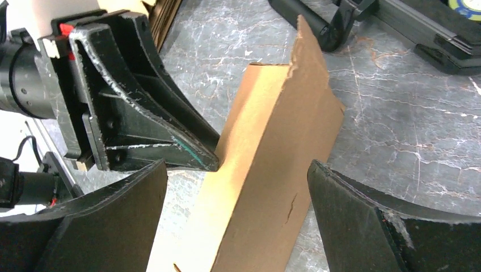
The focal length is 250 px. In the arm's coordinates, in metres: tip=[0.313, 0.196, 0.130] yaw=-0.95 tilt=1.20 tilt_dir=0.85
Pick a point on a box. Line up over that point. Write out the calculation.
Box: at (279, 133)
Where the gripper would land: (251, 167)
Error right in the picture ~ 0.018 m
Error up in the picture ~ 0.024 m
Picture right, in the arm's axes = (cos(yaw), sin(yaw)) = (cos(-0.95), sin(-0.95)) = (0.582, -0.813)
Picture up, in the arm's axes = (-sin(yaw), cos(yaw)) = (0.813, 0.582)
Move = error right * picture right + error up * picture up = 0.018 * (0.582, -0.813) + 0.024 * (0.813, 0.582) = (0.030, -0.001) m
Goal = tip + move = (0.313, 0.196) + (0.030, -0.001) = (0.343, 0.195) m
Distance to move = sqrt(0.030**2 + (-0.001)**2) = 0.030 m
Lined up already (within 0.02 m)? 0.030 >= 0.02, so no
